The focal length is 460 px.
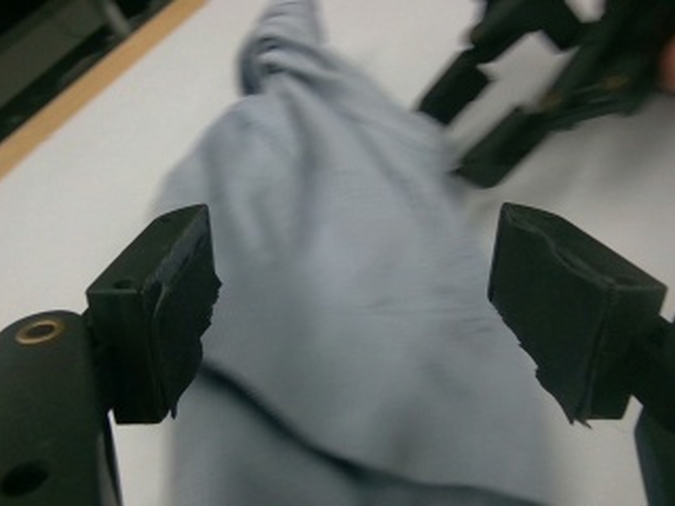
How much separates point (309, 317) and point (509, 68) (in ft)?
0.653

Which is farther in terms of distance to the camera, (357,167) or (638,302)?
(357,167)

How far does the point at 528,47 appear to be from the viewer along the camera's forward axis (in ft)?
0.929

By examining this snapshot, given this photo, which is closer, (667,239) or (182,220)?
(182,220)

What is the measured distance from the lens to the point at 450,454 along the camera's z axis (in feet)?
0.522

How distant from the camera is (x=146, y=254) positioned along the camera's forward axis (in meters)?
0.079

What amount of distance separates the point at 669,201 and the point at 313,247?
0.156 meters

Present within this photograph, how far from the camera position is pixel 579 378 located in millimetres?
78

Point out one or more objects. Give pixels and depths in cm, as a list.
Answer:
- cloth (351, 211): 21.0 cm

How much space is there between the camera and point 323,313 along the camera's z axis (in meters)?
0.190

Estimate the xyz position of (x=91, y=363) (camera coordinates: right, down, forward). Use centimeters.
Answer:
(-3.4, 1.5, 6.1)

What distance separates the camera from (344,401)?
0.171 meters

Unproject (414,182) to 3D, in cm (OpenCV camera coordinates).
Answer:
(3.6, -3.3, 21.5)

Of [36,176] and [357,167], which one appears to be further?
[36,176]

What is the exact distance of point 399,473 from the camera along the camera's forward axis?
157mm

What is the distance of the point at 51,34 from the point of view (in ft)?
4.896

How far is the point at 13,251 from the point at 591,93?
334 millimetres
